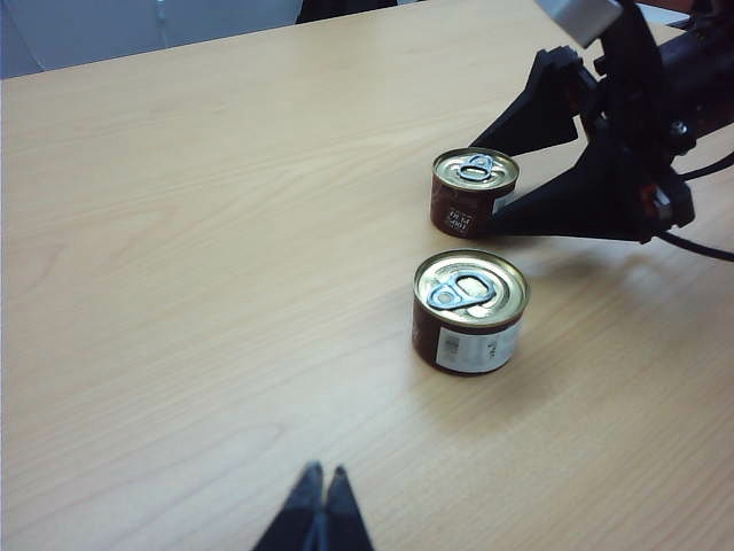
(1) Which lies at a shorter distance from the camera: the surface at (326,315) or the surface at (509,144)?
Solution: the surface at (326,315)
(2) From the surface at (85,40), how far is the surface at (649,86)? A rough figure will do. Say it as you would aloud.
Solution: seventy-two inches
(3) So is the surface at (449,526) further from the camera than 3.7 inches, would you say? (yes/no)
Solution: yes
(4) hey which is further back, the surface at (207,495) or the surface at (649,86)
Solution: the surface at (649,86)
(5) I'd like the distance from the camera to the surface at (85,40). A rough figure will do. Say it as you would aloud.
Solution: sixty-four inches
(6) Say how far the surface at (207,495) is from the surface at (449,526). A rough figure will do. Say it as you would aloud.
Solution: four inches
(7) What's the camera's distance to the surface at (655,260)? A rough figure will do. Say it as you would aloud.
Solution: thirteen inches
